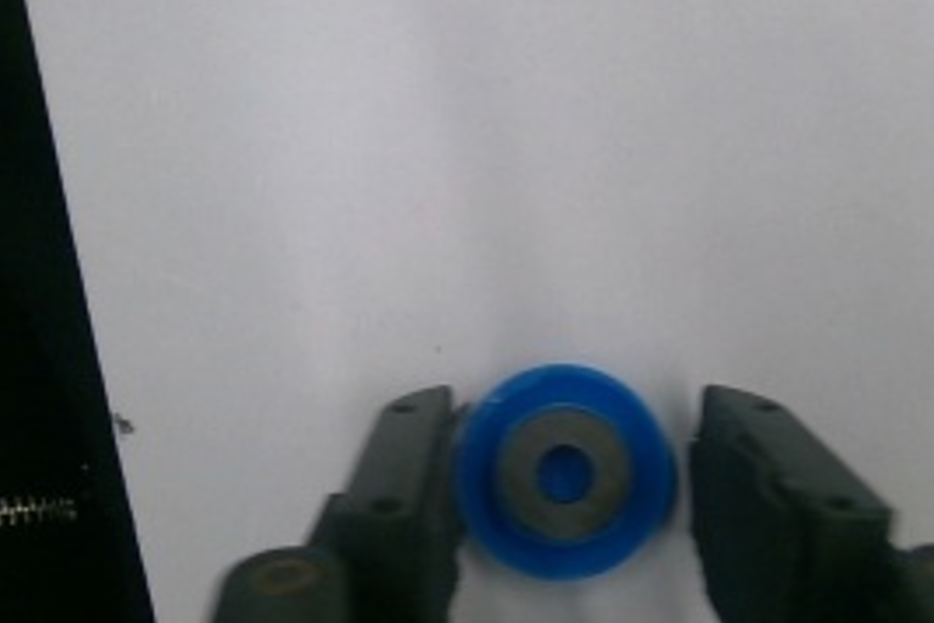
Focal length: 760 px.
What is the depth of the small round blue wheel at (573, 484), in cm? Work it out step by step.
Real size ≈ 2.8 cm
Endpoints: (487, 398), (638, 549)
Size in pixels = √((638 − 487)² + (549 − 398)²) = 214 px
Distance from the camera = focal length × real size ÷ size in pixels = 760 × 2.8 ÷ 214 = 9.9 cm
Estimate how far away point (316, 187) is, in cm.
11.2
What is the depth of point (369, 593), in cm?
6.6
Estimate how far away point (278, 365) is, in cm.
11.2
